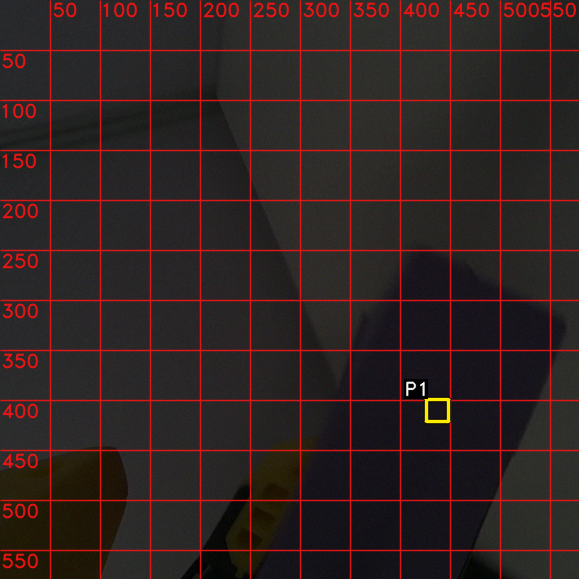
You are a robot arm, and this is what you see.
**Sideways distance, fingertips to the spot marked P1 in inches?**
right by 0.7 inches

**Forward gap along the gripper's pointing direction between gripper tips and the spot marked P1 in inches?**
0.7 inches

